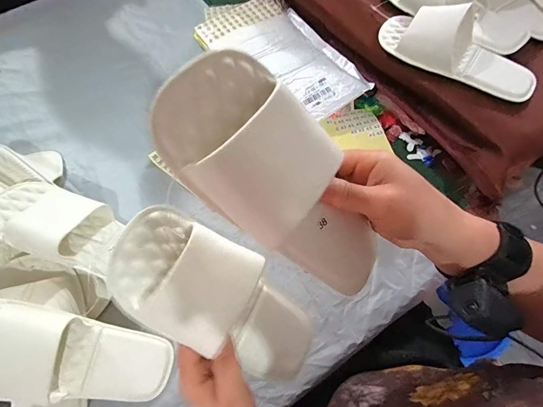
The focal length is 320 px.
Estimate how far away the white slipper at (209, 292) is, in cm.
29.4
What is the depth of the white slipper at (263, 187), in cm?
23.4
